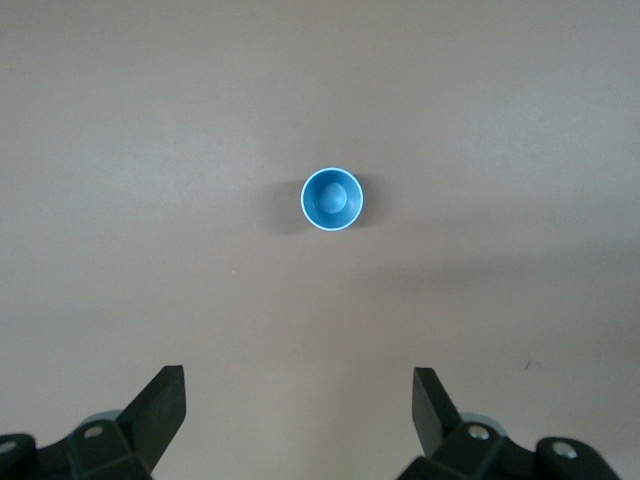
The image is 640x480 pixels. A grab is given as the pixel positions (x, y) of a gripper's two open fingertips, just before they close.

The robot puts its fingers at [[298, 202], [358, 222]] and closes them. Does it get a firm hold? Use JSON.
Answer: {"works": true}

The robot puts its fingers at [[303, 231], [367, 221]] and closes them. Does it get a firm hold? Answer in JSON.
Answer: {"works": false, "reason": "slips"}

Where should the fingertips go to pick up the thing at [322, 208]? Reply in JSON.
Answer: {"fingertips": [[298, 211], [364, 213]]}

